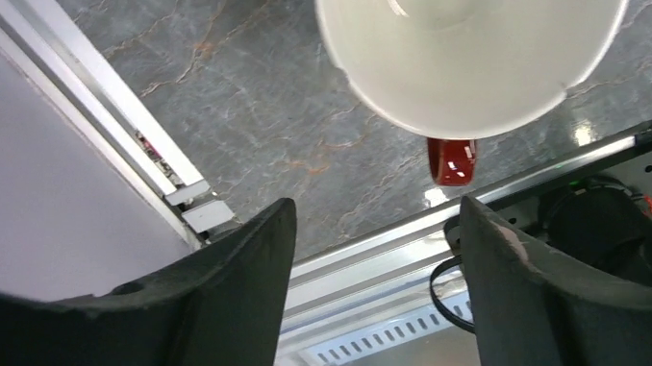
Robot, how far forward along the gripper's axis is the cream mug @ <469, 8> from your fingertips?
~119 mm.
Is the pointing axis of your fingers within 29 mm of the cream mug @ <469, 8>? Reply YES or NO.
NO.
